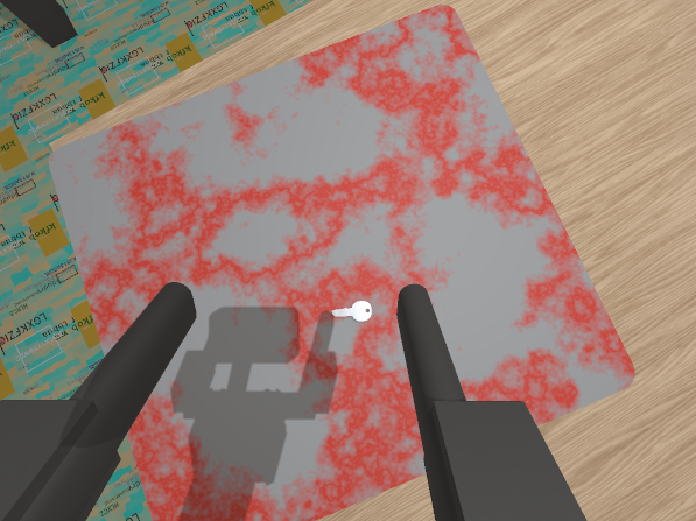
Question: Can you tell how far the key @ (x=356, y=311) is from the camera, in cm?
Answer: 35.1 centimetres

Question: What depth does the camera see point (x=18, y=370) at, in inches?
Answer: 44.5 inches

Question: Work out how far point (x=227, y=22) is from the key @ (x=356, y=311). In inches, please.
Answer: 53.9 inches

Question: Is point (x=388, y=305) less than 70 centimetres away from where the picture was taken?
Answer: yes

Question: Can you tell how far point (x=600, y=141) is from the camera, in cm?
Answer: 37.5 centimetres

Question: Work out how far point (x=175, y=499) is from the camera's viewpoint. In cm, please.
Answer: 33.4 centimetres

